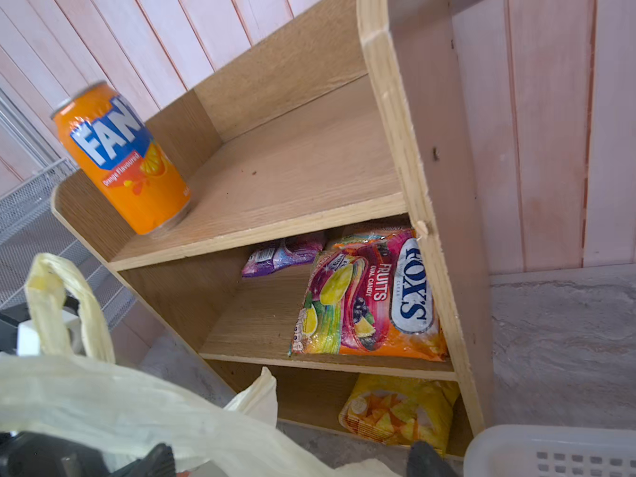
<question>Is the yellow packet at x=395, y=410 more than 10 centimeters distant from the gripper fingertips along a straight line?
(A) No (B) Yes</question>
<answer>(B)</answer>
<question>To be placed on the plastic bag at x=366, y=312, does the yellow packet have to go down or up in the frame?
(A) up (B) down</question>
<answer>(A)</answer>
<question>Looking at the image, are the gripper's fingertips to the left or to the right of the plastic bag at x=366, y=312?
(A) right (B) left</question>
<answer>(B)</answer>
